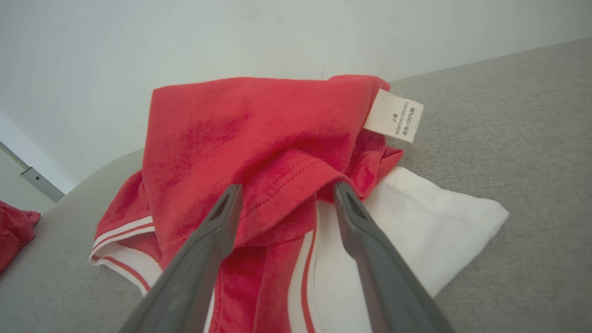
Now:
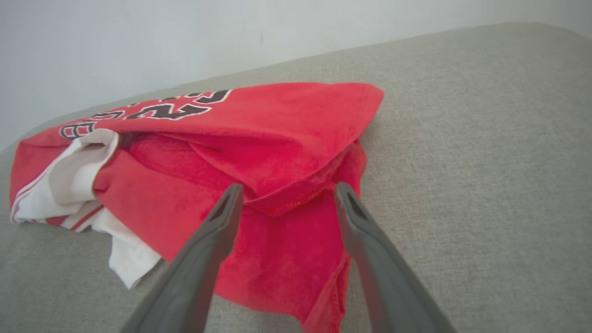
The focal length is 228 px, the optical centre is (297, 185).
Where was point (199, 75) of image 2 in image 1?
hidden
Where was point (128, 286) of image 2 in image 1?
out of view
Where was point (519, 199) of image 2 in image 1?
out of view
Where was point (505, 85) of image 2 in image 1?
out of view
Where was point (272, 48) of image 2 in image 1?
hidden
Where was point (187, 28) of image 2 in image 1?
[254, 72]
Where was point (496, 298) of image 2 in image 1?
out of view
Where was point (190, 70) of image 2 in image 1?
hidden
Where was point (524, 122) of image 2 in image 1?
out of view
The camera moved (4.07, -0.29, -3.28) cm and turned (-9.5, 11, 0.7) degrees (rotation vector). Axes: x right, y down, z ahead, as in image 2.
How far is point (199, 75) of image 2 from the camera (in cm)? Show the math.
Same point in image 1: hidden, so can't triangulate
Depth ≈ 56.5 cm
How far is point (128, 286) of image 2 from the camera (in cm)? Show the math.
Same point in image 1: out of view, so can't triangulate
Depth ≈ 15.6 cm
